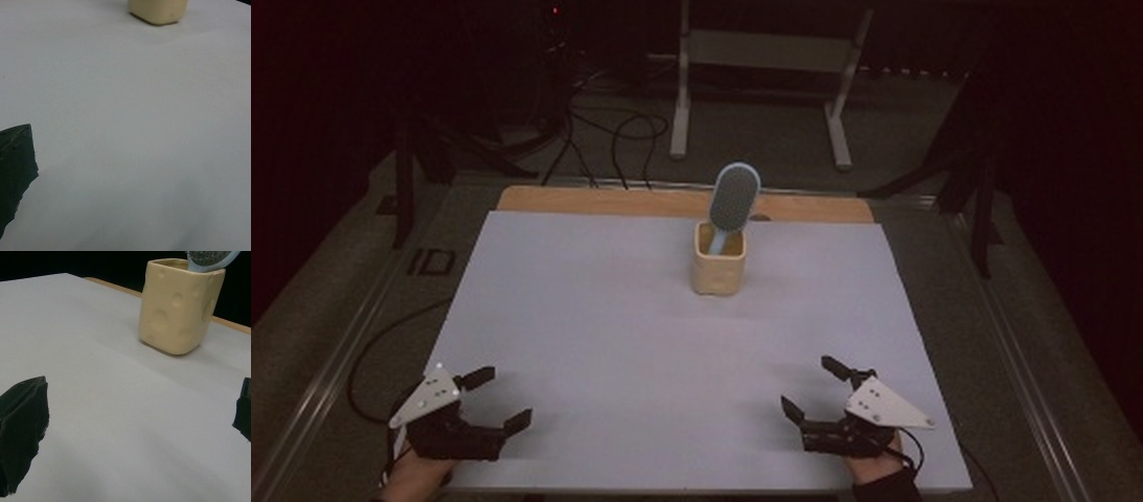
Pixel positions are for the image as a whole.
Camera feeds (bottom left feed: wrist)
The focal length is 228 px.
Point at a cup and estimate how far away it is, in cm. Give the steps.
Pixel: (180, 306)
Edges: (142, 298), (212, 315)
Size in pixels = sqrt((212 - 142)^2 + (315 - 298)^2) = 72 px
Real size ≈ 9.5 cm
Distance = focal length * real size / size in pixels = 228 * 9.5 / 72 = 30.1 cm
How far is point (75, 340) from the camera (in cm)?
33.5
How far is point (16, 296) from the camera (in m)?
0.471
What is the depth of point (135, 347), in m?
0.331
